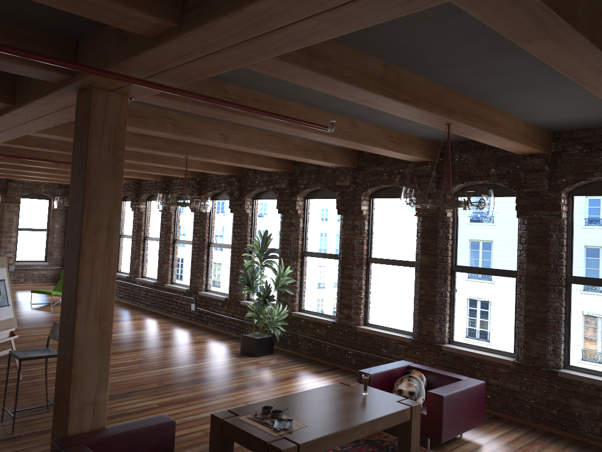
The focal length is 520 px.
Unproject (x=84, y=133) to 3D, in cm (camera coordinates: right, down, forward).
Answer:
(-160, -51, 385)

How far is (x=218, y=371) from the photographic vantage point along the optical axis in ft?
24.9

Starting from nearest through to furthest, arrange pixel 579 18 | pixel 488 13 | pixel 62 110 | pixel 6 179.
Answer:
pixel 488 13
pixel 579 18
pixel 62 110
pixel 6 179

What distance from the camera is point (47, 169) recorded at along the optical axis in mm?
11914

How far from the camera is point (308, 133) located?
17.9ft

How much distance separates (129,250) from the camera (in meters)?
14.0

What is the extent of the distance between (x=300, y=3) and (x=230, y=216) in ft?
29.0

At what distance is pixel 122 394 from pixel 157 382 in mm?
588

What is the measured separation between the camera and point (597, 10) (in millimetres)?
2694

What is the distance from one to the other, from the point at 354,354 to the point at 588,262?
3.60m

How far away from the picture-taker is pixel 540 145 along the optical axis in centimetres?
581

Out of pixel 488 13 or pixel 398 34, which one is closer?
pixel 488 13

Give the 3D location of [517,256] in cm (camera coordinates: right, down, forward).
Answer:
(268, 68, 645)

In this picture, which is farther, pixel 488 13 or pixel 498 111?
pixel 498 111

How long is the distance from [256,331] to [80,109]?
21.6ft

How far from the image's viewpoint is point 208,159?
8036 millimetres

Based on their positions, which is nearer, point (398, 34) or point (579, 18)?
point (579, 18)

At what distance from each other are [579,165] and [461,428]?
3123 millimetres

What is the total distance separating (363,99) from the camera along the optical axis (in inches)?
156

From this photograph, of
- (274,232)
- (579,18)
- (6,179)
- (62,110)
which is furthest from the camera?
(6,179)

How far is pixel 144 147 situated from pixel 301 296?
374cm

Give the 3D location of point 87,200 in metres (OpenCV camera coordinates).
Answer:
(-1.56, -0.01, 3.79)

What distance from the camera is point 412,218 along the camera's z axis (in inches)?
300
